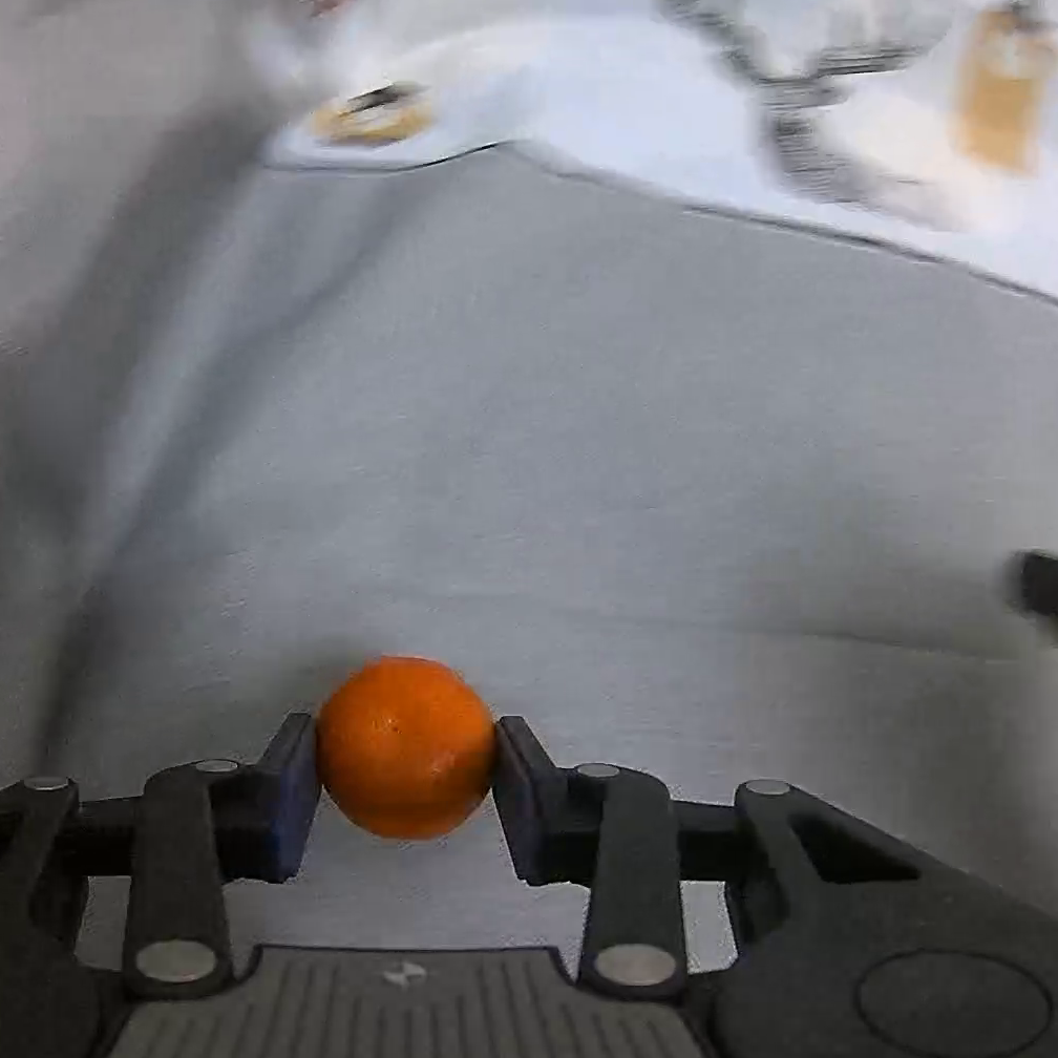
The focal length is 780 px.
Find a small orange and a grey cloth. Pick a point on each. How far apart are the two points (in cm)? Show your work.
Small orange: at (405, 746), depth ≈ 13.7 cm
Grey cloth: at (538, 430), depth ≈ 25.4 cm
Difference across the image ≈ 8.6 cm
Depth difference = 25.4 - 13.7 = 11.7 cm
Total distance = √(difference across the image² + depth difference²) = √(8.6² + 11.7²) = 14.5 cm
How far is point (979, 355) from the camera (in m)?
0.282
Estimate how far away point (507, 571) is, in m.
0.231
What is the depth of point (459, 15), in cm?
37.3
